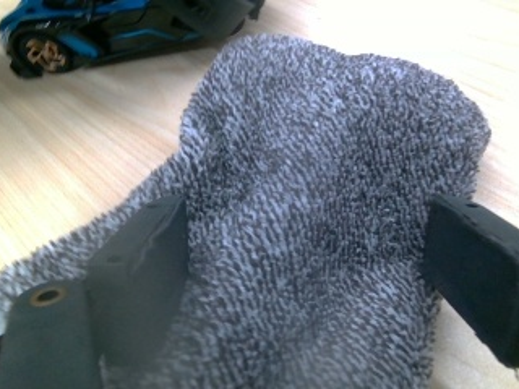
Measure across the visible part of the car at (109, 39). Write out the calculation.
Real size ~ 10.4 cm
Edge pixels: (0, 39), (219, 39)
Size in the image = 219 - 0 = 219 px
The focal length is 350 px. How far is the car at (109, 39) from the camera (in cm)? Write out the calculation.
Distance = focal length * real size / size in the image = 350 * 10.4 / 219 = 16.6 cm
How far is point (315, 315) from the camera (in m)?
0.084
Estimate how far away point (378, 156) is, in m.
0.097
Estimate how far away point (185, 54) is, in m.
0.182
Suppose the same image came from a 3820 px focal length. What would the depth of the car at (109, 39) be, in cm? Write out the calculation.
Distance = focal length * real size / size in the image = 3820 * 10.4 / 219 = 181.4 cm
